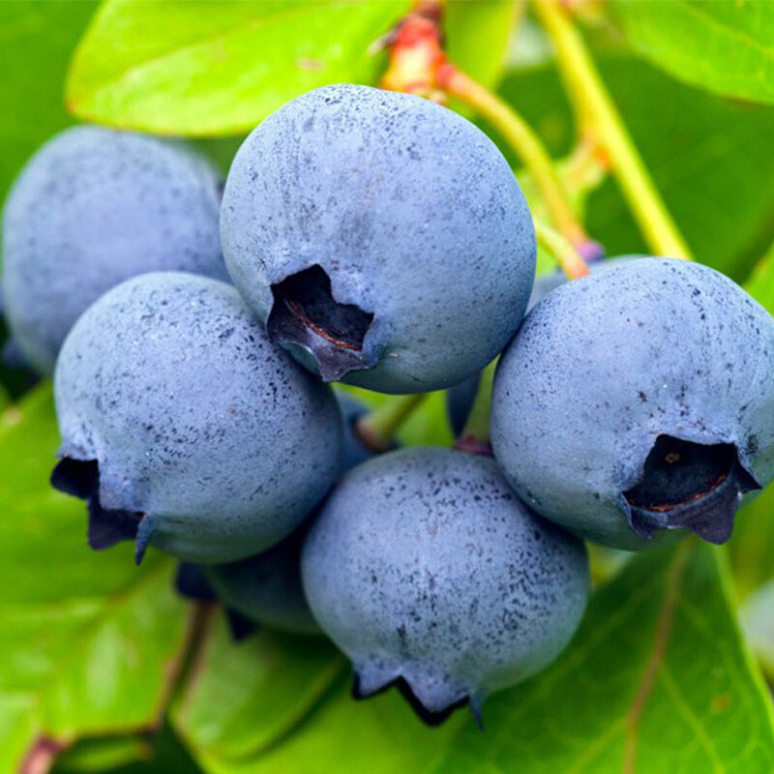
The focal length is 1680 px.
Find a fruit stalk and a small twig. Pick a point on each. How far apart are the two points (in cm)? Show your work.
Fruit stalk: pixel (522, 149), depth ≈ 9.5 cm
Small twig: pixel (386, 421), depth ≈ 9.4 cm
Gap across the image ≈ 1.7 cm
Depth gap = 9.5 − 9.4 = 0.1 cm
Total distance = √(gap across the image² + depth gap²) = √(1.7² + 0.1²) = 1.7 cm
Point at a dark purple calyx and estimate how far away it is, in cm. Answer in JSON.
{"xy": [689, 489], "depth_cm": 8.0}
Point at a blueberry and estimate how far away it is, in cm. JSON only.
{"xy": [377, 238], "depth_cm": 7.6}
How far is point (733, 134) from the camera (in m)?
0.126
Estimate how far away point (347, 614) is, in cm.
8.4
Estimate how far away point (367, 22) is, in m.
0.098
